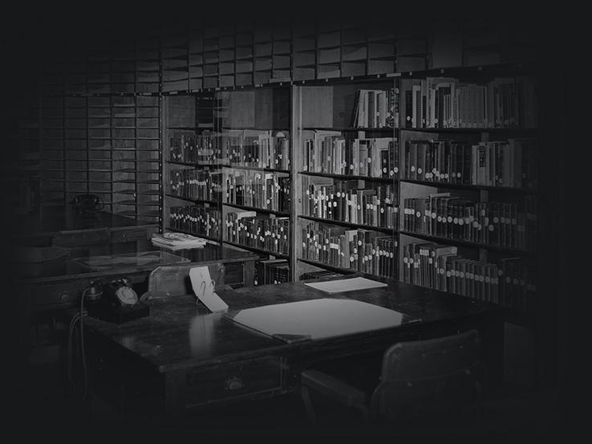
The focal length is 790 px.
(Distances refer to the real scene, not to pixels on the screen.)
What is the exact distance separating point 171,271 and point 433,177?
1917 millimetres

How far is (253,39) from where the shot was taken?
663cm

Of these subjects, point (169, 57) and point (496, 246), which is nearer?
point (496, 246)

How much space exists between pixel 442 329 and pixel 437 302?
269mm

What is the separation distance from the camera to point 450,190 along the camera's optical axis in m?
5.26

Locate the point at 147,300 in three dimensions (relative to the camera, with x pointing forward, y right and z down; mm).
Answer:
(3496, -661, 350)

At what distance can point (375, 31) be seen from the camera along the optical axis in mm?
5367

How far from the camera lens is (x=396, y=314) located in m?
3.27

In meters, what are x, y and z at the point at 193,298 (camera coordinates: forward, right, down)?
(3.54, -0.46, 0.34)

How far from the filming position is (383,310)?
3348 mm

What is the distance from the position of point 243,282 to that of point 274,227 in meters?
1.53

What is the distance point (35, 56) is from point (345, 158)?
4.20m

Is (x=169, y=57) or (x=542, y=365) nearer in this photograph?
(x=542, y=365)

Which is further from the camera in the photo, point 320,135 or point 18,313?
point 320,135

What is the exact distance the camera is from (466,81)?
5.02 meters

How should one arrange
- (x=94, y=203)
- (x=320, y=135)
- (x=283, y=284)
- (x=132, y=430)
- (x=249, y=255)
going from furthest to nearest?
(x=94, y=203) → (x=320, y=135) → (x=249, y=255) → (x=283, y=284) → (x=132, y=430)

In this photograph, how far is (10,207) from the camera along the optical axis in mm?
5710

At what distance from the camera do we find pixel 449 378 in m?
2.76

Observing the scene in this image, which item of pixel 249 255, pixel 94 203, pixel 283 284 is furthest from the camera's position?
pixel 94 203

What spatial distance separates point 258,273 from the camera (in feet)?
21.2

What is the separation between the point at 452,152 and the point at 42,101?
4.98 meters

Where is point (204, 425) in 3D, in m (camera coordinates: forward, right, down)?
(3.07, -0.36, 0.79)

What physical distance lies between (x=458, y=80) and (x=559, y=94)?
1.73 m
